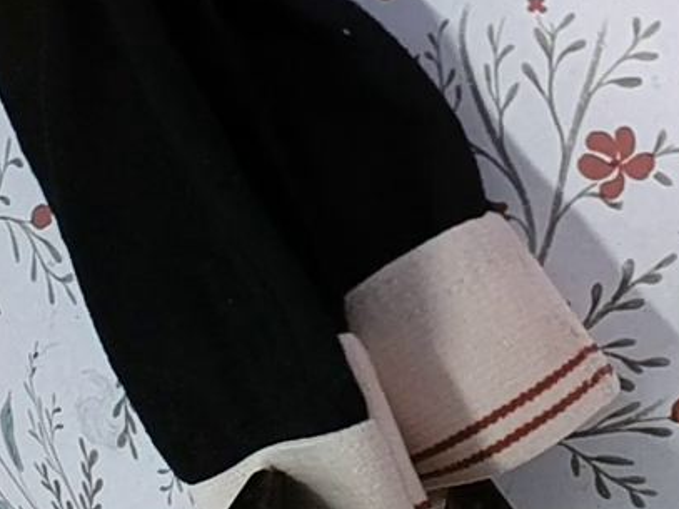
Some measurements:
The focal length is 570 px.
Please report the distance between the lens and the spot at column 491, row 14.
96 millimetres

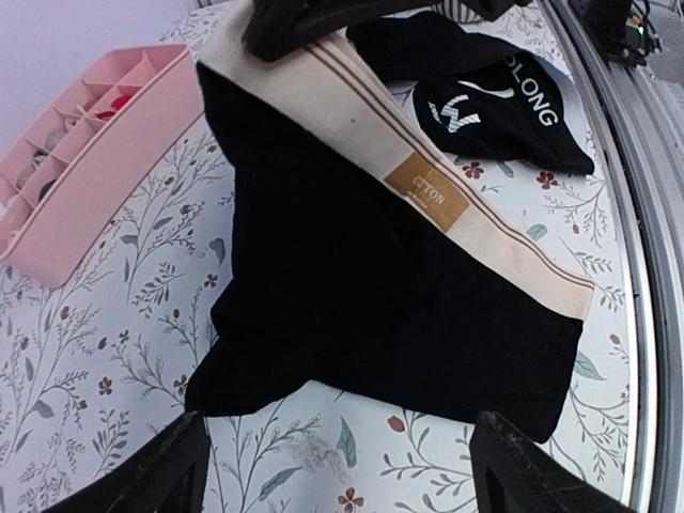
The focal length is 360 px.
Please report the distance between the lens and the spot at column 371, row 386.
209 millimetres

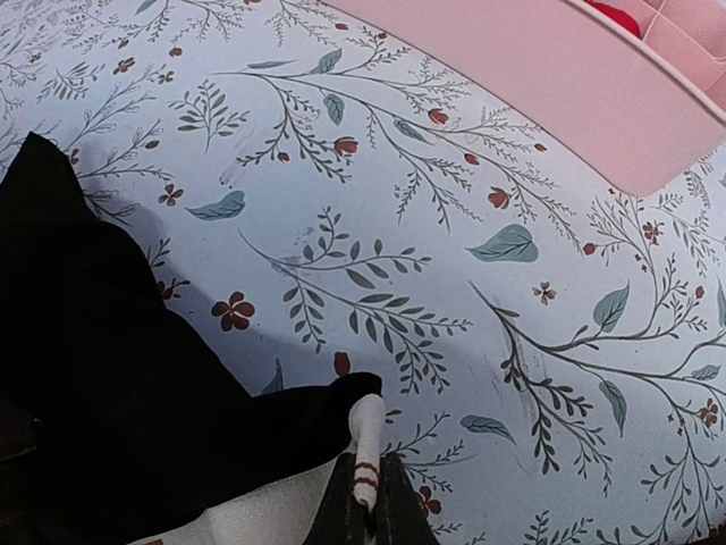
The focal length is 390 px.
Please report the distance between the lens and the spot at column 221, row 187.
168 millimetres

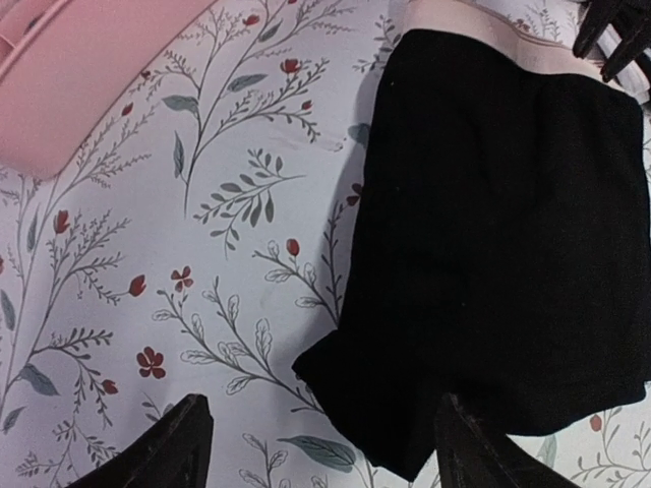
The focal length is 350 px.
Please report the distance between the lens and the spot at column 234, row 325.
149 millimetres

